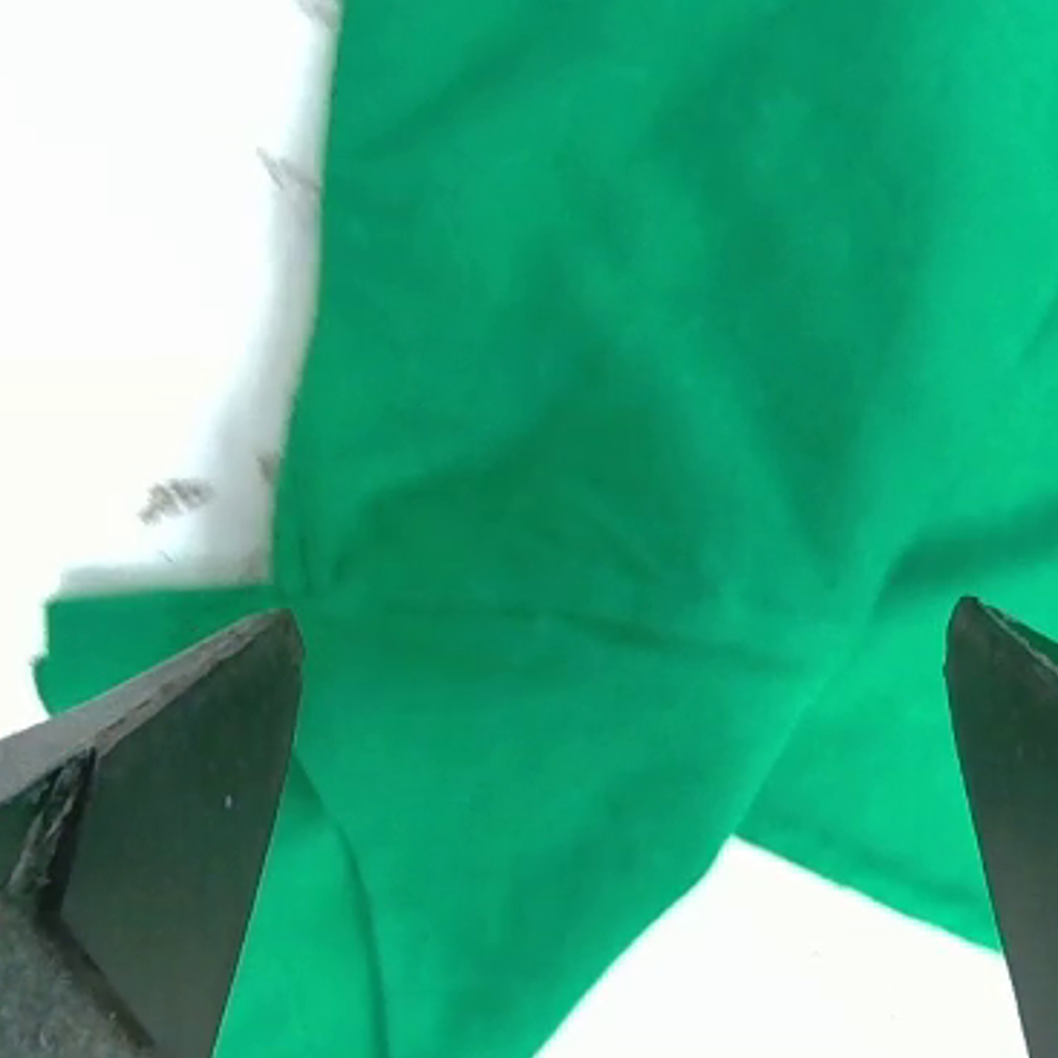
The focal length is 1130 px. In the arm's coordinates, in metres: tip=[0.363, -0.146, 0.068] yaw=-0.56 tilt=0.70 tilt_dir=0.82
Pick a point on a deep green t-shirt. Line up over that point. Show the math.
Deep green t-shirt: at (880, 211)
Spot straight below the gripper: (572, 544)
Gap right in the picture ≈ 0.054 m
Gap up in the picture ≈ 0.057 m
Picture right, in the arm's axes = (cos(yaw), sin(yaw)) = (cos(-0.56), sin(-0.56)) = (0.847, -0.531)
Picture up, in the arm's axes = (-sin(yaw), cos(yaw)) = (0.531, 0.847)
Move = gap right * picture right + gap up * picture up = 0.054 * (0.847, -0.531) + 0.057 * (0.531, 0.847) = (0.076, 0.020) m
Target = tip + move = (0.363, -0.146) + (0.076, 0.020) = (0.439, -0.126) m
Distance to move = sqrt(0.076^2 + 0.020^2) = 0.079 m
Already lined up (within 0.02 m)? 0.079 >= 0.02, so no
